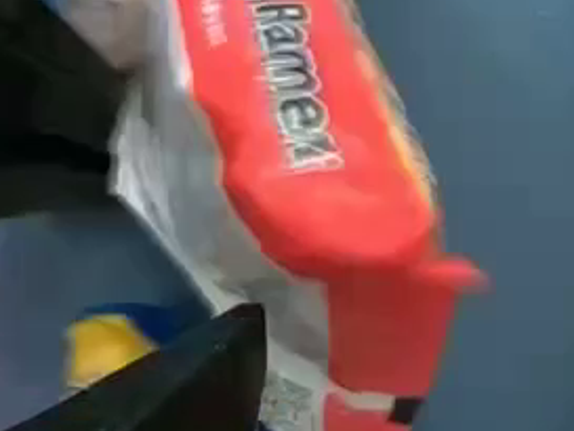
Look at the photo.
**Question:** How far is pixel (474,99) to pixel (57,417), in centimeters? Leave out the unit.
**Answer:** 13.9

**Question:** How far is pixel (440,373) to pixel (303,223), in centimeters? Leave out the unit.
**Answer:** 8.1

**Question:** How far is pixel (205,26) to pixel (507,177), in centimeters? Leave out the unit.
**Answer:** 8.7

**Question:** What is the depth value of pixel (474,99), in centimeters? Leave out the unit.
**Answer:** 18.1

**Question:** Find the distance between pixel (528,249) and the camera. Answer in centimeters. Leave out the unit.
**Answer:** 16.4

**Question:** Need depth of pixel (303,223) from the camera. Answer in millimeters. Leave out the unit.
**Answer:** 108

